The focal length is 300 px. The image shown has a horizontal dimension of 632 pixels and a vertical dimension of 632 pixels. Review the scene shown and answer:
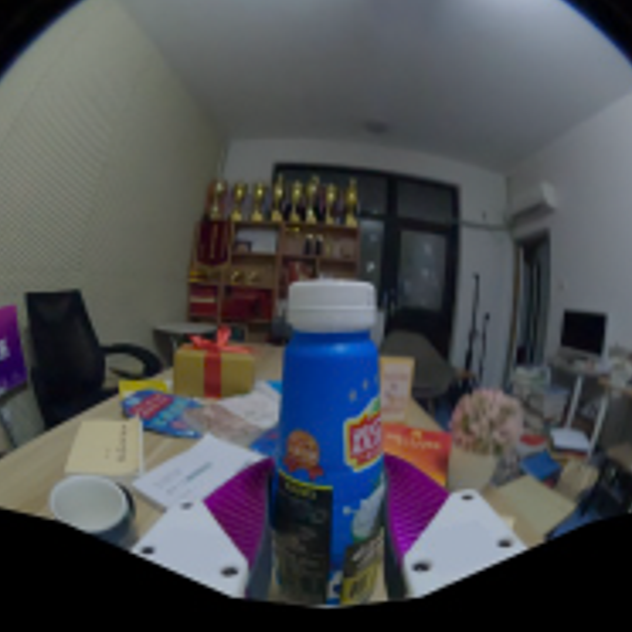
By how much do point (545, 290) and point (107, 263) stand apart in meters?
4.24

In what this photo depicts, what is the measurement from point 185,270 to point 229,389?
2720 mm

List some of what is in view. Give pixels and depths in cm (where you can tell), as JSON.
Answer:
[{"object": "black office chair", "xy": [73, 351]}, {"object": "red box", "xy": [212, 365], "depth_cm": 63.2}, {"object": "blue plastic water bottle", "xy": [331, 436]}, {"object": "counter", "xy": [35, 453]}]

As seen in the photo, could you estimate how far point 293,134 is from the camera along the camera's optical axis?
3.11 metres

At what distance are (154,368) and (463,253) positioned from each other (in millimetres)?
3420

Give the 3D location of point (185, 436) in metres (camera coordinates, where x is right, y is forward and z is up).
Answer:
(-0.222, 0.433, -0.197)

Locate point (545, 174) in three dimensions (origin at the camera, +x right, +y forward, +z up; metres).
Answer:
(2.465, 2.190, 1.624)

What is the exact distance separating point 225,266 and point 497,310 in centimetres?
333.2

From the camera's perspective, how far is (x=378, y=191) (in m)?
3.29

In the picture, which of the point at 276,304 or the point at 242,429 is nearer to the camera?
the point at 242,429

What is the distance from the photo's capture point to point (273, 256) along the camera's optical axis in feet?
10.53

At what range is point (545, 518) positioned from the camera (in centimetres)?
49.7

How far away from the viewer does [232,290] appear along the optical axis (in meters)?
3.22

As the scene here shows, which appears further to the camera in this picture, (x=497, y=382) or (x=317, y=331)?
(x=497, y=382)

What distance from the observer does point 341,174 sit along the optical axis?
329.0cm

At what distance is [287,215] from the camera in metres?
3.16

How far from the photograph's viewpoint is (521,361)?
313.2 cm

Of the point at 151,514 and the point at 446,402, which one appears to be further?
the point at 446,402
